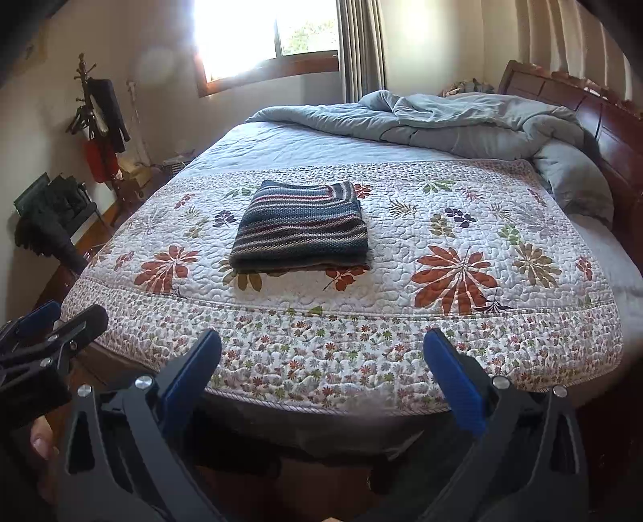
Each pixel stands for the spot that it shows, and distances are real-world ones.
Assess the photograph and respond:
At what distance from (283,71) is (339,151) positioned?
1452 mm

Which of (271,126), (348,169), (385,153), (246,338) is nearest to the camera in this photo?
(246,338)

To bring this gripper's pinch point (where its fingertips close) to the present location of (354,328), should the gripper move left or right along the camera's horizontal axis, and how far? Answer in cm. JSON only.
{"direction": "right", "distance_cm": 4.5}

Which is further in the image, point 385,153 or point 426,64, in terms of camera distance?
point 426,64

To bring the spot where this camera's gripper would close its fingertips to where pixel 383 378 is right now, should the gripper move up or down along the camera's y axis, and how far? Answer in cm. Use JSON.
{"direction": "down", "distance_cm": 11.4}

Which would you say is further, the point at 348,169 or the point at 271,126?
the point at 271,126

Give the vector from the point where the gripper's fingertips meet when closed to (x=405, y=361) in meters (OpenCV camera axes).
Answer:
(0.111, 0.097, 0.177)

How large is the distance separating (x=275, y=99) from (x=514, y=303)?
231.4 centimetres

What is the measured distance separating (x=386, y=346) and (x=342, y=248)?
17.4cm

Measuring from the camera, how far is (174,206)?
731 mm

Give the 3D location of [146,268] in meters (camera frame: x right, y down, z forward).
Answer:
(-0.422, 0.011, 0.481)

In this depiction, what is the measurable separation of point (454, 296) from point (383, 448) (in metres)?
0.339

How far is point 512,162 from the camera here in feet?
2.144

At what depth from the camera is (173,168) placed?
200.9cm

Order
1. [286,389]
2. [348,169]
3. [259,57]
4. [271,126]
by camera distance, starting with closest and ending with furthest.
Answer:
[286,389] < [348,169] < [271,126] < [259,57]

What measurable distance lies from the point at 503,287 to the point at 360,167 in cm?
62.3

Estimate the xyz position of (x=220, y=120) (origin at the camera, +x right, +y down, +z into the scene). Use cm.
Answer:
(-100.8, -141.5, 198.0)

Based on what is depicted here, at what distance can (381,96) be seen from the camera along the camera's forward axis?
44.27 inches

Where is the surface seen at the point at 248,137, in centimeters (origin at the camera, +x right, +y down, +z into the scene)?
(-44.3, -74.8, 128.2)

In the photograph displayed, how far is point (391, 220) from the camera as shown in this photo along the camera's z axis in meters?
0.534

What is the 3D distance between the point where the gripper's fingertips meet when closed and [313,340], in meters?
0.228

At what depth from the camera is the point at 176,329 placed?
360mm

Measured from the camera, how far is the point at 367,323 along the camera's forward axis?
1.190 ft

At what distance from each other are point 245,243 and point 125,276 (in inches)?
13.96

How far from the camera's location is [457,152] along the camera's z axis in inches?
32.28

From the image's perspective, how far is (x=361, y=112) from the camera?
1168 mm
